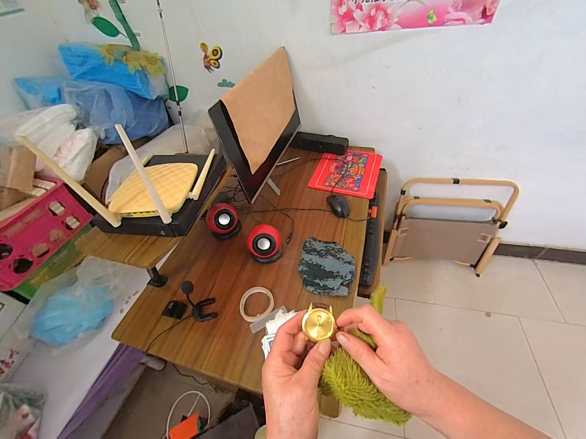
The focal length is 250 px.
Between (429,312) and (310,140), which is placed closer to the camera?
(310,140)

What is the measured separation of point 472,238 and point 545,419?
0.79m

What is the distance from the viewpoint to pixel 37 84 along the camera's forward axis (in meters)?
0.95

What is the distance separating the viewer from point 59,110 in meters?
0.88

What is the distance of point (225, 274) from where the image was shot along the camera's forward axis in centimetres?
74.4

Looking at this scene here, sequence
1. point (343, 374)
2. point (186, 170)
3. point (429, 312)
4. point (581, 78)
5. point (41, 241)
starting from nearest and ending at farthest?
point (343, 374)
point (186, 170)
point (41, 241)
point (581, 78)
point (429, 312)

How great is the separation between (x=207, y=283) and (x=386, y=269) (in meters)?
1.14

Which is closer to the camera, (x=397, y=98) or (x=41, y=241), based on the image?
(x=41, y=241)

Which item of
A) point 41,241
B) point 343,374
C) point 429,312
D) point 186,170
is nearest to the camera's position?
point 343,374

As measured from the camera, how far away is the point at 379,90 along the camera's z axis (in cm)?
100.7

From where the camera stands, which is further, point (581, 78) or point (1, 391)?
point (581, 78)

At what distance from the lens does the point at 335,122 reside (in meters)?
1.12

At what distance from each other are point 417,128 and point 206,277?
3.468 feet

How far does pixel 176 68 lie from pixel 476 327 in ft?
6.20

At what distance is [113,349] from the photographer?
2.580 ft

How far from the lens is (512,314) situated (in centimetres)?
127.6

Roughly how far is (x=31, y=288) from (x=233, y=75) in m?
1.06

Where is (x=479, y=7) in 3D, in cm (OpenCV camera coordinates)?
(58.3, -66.3, 77.6)

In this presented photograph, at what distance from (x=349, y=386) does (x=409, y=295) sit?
4.513ft

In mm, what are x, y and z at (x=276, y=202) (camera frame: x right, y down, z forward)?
(-61, -66, 945)

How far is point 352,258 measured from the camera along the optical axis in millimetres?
740

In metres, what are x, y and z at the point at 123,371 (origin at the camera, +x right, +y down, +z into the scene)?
(-0.601, 0.537, 0.878)

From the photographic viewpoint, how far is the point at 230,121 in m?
0.69
